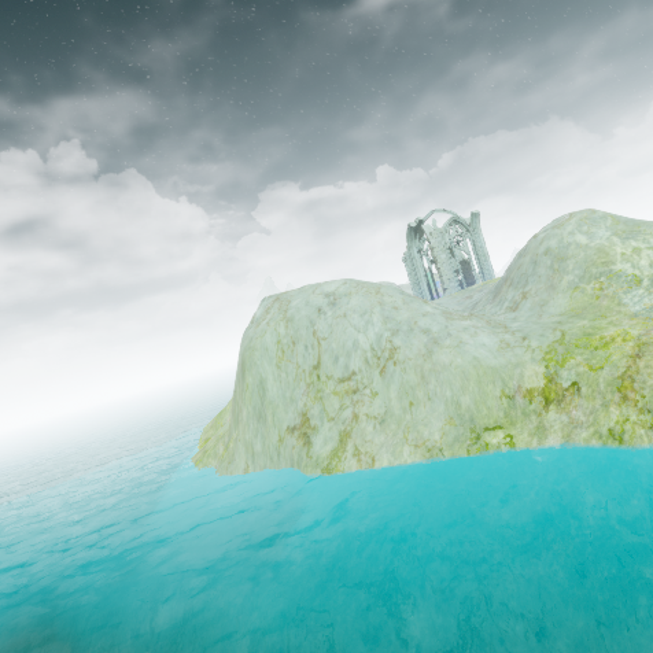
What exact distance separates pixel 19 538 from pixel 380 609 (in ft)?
102

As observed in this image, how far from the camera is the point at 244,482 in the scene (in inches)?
878

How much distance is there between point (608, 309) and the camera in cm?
1677

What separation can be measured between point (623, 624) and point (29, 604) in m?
26.7

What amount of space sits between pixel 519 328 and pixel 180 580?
17624mm

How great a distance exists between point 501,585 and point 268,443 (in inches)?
502

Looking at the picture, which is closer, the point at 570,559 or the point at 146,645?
the point at 570,559

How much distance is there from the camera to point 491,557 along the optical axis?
41.1 feet

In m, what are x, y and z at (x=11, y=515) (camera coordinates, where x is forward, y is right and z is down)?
(41.88, -28.55, 17.19)

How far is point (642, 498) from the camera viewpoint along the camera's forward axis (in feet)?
37.9

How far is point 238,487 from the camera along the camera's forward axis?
22.4 metres

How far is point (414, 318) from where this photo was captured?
20.3m

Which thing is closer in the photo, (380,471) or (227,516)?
(380,471)

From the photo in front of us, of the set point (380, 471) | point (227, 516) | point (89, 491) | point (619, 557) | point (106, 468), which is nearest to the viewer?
point (619, 557)

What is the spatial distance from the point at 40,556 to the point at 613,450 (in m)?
31.1

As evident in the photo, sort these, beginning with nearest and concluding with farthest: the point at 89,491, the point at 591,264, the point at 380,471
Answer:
the point at 380,471 < the point at 591,264 < the point at 89,491

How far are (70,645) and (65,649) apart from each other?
0.50 meters

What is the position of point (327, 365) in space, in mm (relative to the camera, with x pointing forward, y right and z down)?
(21553, 95, 1918)

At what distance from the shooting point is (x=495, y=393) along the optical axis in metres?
16.4

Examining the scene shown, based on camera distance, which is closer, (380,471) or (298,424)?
(380,471)

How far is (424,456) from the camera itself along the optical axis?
16398 millimetres

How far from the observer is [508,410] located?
15928 millimetres

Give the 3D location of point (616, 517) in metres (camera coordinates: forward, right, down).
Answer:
(11.66, 7.91, 5.20)
